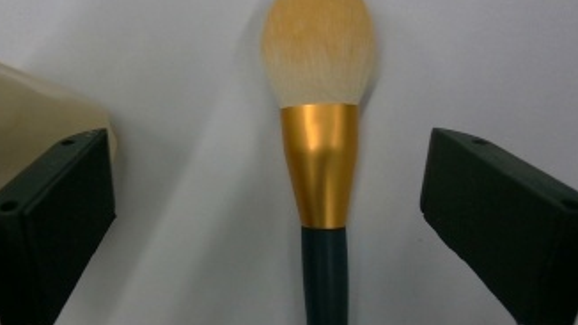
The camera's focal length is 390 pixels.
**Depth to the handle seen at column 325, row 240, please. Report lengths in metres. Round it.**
Estimated at 0.14 metres.

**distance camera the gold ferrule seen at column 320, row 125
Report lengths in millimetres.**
I'd estimate 139 millimetres.

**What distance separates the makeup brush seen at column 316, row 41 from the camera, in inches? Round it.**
5 inches from the camera.

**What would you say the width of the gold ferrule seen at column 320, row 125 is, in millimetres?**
23 millimetres wide.

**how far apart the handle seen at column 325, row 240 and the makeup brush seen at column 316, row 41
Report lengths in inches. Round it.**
~3 inches

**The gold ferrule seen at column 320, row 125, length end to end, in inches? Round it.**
About 2 inches, I think.

